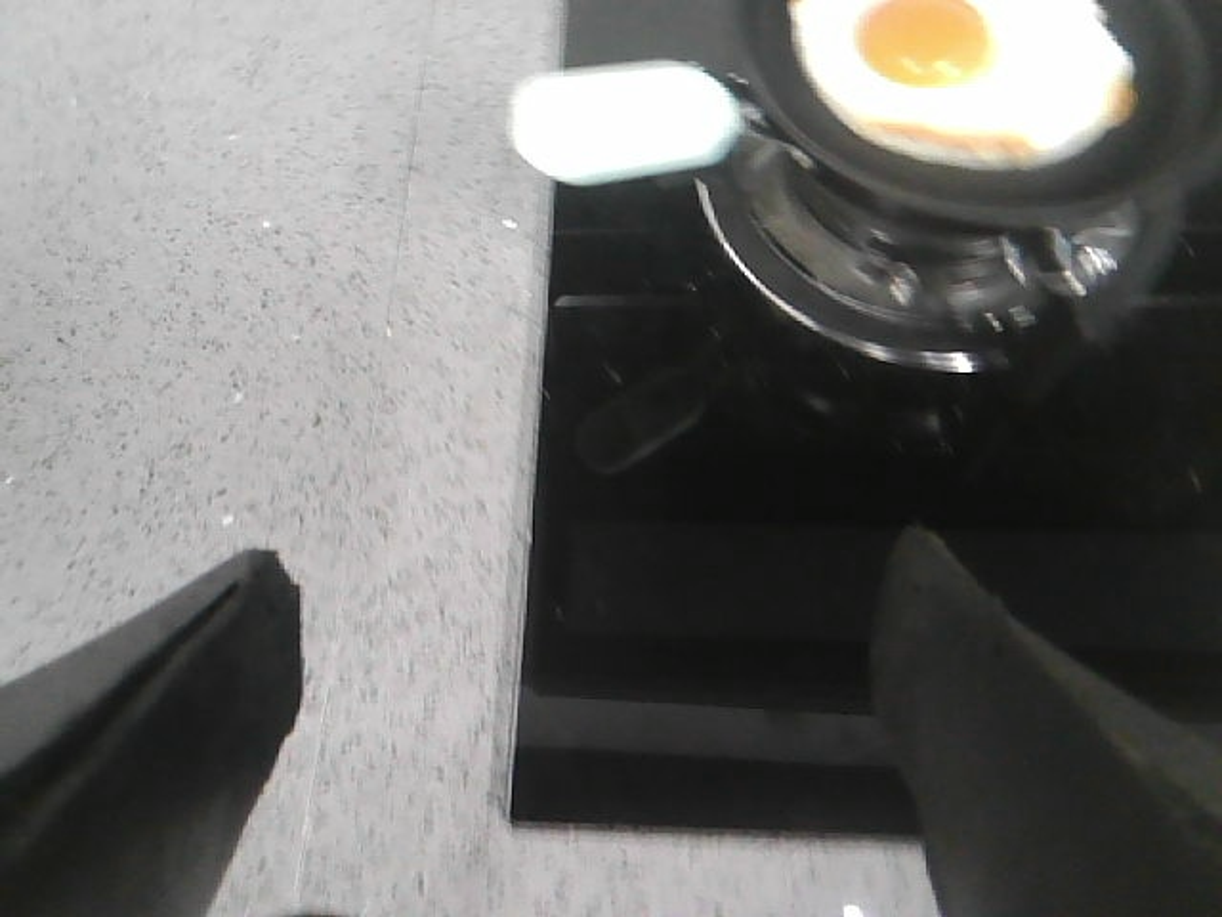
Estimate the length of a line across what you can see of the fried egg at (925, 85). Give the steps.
Real span: about 10.0 cm
Edge pixels: (814, 85), (1131, 85)
Span in pixels = 1131 - 814 = 317 px
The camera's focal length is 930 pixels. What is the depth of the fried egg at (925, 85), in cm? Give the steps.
Distance from the camera = focal length * real span / span in pixels = 930 * 10.0 / 317 = 29.3 cm
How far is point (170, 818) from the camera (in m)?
0.08
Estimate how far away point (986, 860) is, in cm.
8.4
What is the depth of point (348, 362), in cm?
34.9
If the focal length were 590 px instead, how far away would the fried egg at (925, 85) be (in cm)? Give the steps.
Distance from the camera = focal length * real span / span in pixels = 590 * 10.0 / 317 = 18.6 cm
